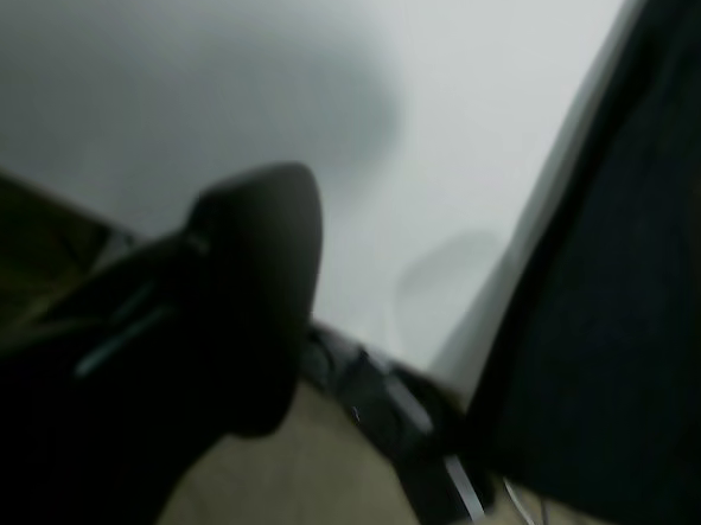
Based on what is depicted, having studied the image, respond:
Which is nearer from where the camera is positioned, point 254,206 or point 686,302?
point 254,206

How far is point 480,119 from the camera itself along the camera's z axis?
0.18 m

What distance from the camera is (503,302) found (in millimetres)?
184

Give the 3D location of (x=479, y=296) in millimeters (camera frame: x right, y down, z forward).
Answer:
(38, 10, 185)

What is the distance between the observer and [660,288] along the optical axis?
172 millimetres

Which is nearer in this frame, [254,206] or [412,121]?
[254,206]

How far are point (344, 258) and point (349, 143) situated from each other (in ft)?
0.11

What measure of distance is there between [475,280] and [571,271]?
1.10 inches

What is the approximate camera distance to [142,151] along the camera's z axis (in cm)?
20.6

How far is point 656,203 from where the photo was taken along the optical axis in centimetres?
17.2

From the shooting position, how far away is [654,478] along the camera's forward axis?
174 mm

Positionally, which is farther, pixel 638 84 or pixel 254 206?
pixel 638 84

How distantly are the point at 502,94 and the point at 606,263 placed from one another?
0.191 ft

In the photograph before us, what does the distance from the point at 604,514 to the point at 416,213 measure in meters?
0.10

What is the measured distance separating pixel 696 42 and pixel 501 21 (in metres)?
0.06

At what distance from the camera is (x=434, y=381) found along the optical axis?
0.19 m

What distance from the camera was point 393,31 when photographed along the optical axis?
0.19 meters

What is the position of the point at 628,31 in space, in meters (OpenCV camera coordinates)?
(0.080, -0.068, 0.172)

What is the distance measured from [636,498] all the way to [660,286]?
0.06 metres

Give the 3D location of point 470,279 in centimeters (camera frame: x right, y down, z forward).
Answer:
(3.5, 0.5, 18.6)

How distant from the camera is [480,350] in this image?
0.18 m
